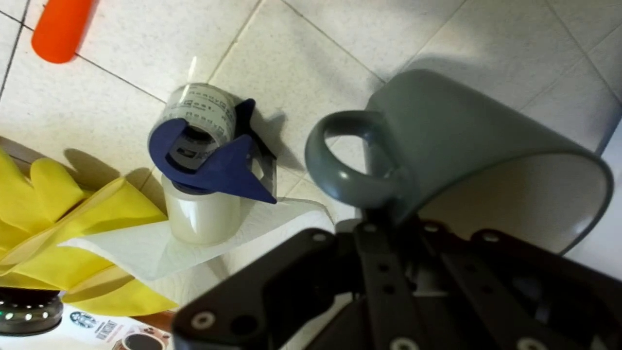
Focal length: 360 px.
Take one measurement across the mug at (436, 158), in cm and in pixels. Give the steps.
Actual span ≈ 12.4 cm
Edges: (334, 113), (592, 226)
Apparent span = √((592 − 334)² + (226 − 113)²) = 282 px
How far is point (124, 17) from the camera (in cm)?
22.3
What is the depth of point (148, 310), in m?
0.359
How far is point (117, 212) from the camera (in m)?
0.281
